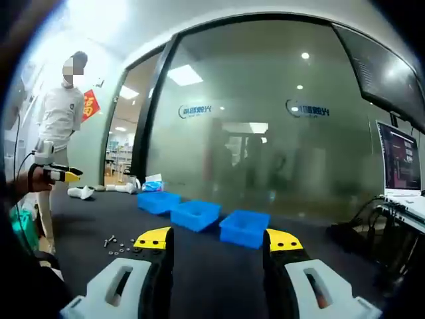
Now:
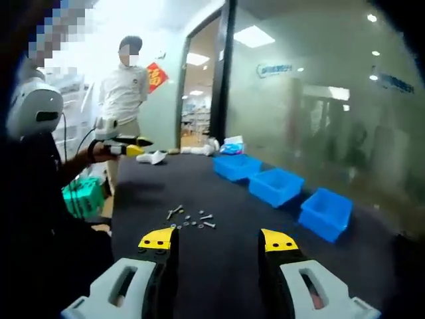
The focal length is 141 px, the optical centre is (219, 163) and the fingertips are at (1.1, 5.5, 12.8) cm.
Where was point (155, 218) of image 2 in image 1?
[93, 247]
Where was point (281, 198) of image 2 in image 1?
[201, 223]
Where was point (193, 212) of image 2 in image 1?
[125, 240]
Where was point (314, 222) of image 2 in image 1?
[235, 235]
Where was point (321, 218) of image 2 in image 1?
[240, 231]
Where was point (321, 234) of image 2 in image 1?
[246, 244]
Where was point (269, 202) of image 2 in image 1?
[191, 228]
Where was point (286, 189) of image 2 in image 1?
[205, 215]
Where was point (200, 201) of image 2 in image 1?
[129, 231]
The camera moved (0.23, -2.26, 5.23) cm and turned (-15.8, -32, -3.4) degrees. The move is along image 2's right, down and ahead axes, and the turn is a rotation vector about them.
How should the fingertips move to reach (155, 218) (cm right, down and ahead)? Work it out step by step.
Match in image 1: (93, 247)
Lens distortion: too large to triangulate
Depth by eye ~ 25.7 cm
Right of the camera ~ -13.4 cm
Down from the camera ~ 11.6 cm
From the fingertips = (right, down, depth) - fingertips = (-13.4, 11.6, 25.7) - (1.1, 5.5, 12.8) = (-14.5, 6.1, 12.9) cm
Would the fingertips close on that exact spot? no
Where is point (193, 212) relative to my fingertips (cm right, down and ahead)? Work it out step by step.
Match in image 1: (125, 240)
Lens distortion: too large to triangulate
Depth by eye ~ 29.9 cm
Right of the camera ~ -5.8 cm
Down from the camera ~ 10.9 cm
From the fingertips = (right, down, depth) - fingertips = (-5.8, 10.9, 29.9) - (1.1, 5.5, 12.8) = (-6.9, 5.4, 17.1) cm
Would the fingertips close on that exact spot? no
